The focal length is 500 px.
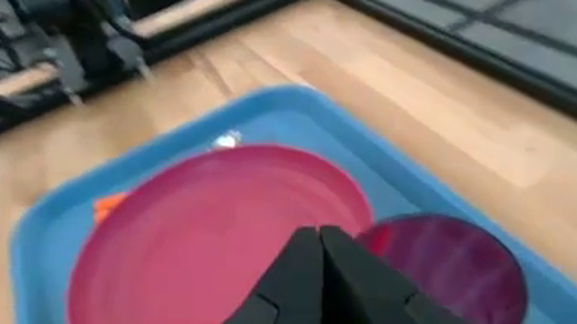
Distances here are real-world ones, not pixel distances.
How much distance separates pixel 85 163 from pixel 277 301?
57.8 centimetres

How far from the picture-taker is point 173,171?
0.474 metres

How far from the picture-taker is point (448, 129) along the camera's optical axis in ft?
1.633

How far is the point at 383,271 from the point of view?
0.083 meters

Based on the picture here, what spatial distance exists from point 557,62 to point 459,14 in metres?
0.589

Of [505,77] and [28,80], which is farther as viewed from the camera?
[28,80]

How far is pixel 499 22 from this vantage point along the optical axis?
2392mm

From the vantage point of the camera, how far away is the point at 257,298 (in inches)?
2.80

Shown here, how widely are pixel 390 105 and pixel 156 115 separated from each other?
29.7cm

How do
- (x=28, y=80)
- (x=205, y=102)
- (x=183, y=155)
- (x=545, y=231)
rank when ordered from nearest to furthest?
(x=545, y=231) → (x=183, y=155) → (x=205, y=102) → (x=28, y=80)

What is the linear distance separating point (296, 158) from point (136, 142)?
0.239 m

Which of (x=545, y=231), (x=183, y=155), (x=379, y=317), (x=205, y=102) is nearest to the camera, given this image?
(x=379, y=317)

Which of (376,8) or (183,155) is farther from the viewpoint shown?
(376,8)

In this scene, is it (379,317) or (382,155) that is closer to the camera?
(379,317)

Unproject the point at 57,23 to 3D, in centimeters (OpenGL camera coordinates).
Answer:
(-31.7, 19.0, -67.2)

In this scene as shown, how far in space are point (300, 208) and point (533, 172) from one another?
200mm

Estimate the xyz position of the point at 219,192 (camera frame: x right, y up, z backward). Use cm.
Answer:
(-6.5, -2.9, -46.4)

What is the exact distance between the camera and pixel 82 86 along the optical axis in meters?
0.704

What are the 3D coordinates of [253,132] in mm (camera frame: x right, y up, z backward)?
(-41, 33, -563)

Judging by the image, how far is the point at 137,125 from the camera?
2.075 feet

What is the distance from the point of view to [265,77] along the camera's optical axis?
653mm

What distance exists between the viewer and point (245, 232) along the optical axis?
0.435m

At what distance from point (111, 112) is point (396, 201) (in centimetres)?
42.0
